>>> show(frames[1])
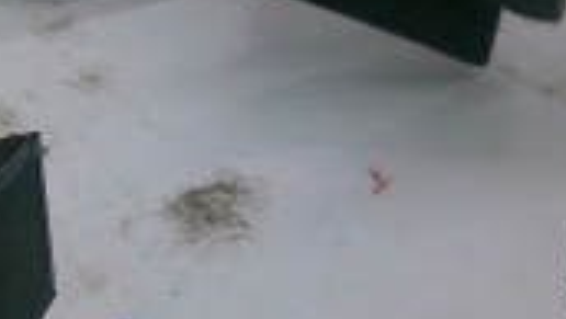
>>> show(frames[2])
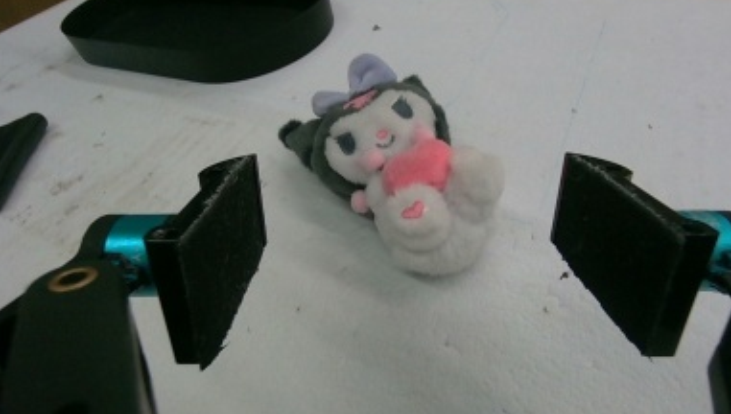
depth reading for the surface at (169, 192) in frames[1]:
219 millimetres
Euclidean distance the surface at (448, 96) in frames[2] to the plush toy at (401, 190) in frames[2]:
132 millimetres
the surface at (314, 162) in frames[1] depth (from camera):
237 millimetres
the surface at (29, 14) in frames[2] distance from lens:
1489 millimetres
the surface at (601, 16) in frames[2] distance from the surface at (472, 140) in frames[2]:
163 millimetres
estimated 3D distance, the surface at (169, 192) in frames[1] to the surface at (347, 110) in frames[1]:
77 millimetres
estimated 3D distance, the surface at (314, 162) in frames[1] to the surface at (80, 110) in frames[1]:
82 millimetres
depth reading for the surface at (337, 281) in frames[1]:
201 millimetres
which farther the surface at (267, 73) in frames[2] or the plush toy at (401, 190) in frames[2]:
the surface at (267, 73) in frames[2]
